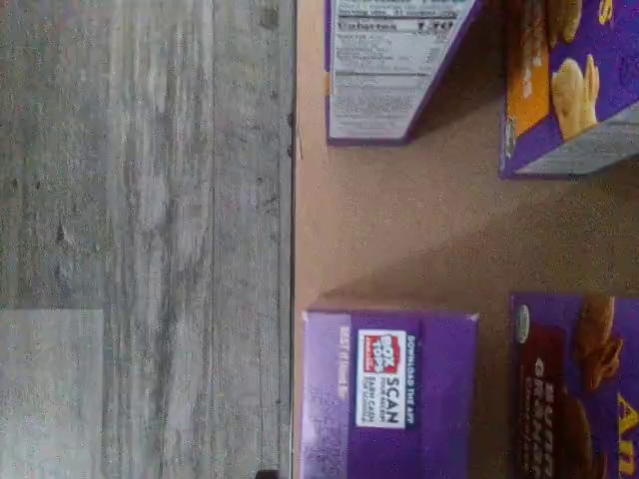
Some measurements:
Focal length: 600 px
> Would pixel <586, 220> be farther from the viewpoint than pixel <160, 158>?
no
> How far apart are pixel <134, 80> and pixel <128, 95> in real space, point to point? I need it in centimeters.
1.2 cm
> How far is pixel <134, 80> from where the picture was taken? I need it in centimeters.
43.5 cm
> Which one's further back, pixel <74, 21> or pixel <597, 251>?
pixel <74, 21>
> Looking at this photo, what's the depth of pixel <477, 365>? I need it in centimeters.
35.5 cm
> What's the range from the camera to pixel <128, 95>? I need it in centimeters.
43.5 cm
